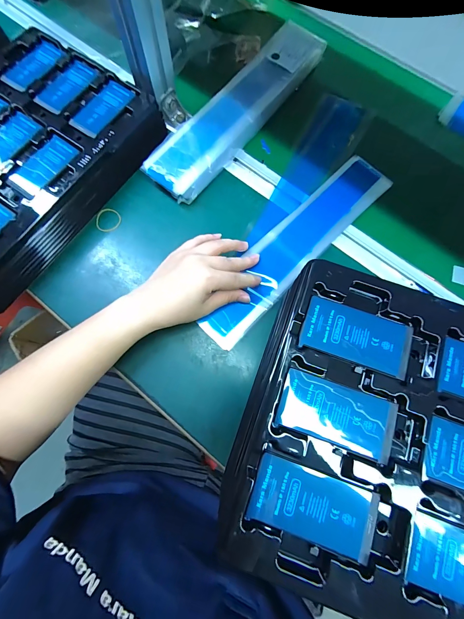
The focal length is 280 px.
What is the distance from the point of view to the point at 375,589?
17.7 centimetres

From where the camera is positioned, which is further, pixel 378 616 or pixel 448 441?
pixel 448 441

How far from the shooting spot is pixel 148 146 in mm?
392

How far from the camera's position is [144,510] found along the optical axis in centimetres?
23.3

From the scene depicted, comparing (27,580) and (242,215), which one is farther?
(242,215)

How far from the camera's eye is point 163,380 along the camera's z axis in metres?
0.329

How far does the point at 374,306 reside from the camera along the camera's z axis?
0.787 feet

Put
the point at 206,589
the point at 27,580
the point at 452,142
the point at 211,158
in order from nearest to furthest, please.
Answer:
the point at 27,580, the point at 206,589, the point at 211,158, the point at 452,142

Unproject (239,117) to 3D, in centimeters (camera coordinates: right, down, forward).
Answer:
(1.0, -26.4, 38.7)

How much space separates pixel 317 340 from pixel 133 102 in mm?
377

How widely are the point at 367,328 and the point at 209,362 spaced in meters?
0.181

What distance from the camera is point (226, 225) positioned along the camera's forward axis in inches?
14.84

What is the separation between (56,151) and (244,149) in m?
0.244

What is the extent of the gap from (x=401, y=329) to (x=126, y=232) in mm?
338

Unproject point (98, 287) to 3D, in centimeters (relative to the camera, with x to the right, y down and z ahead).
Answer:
(-17.0, -2.8, 35.7)

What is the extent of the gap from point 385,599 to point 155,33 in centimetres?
55.6

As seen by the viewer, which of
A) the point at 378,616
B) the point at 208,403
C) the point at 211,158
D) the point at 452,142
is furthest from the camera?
the point at 452,142

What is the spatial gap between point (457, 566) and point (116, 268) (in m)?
0.412

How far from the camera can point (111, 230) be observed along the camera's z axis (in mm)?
376

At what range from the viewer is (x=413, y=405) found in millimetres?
206

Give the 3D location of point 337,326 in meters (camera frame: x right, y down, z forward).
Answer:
(0.085, 0.014, 0.226)

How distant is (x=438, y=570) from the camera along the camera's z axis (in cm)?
18.5

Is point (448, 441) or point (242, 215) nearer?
point (448, 441)
